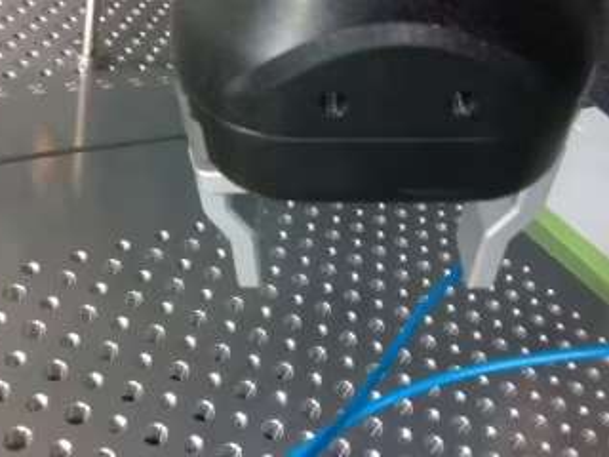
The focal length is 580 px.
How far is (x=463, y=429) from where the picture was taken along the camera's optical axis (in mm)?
261

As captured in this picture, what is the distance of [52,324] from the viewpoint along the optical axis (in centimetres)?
23.0

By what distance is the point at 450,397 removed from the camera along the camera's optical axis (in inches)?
10.56

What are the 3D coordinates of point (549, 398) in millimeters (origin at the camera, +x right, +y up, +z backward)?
(123, -86, -287)

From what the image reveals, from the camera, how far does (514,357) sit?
285 mm

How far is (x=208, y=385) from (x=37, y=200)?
0.398 feet

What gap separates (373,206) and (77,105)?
18.2 centimetres

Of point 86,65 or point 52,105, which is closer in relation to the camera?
point 52,105

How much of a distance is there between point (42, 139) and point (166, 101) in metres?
0.085

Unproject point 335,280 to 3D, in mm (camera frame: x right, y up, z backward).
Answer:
(16, -27, -299)

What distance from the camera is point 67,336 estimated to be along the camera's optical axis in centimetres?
22.8

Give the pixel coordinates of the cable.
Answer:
[398,343]

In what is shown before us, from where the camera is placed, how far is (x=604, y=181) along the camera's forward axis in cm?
50.3

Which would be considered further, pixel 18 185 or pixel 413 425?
pixel 18 185

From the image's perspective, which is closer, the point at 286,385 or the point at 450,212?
the point at 286,385

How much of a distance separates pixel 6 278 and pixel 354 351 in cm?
15.2

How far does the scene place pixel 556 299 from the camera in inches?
13.78

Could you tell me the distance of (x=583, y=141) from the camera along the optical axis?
0.554 metres
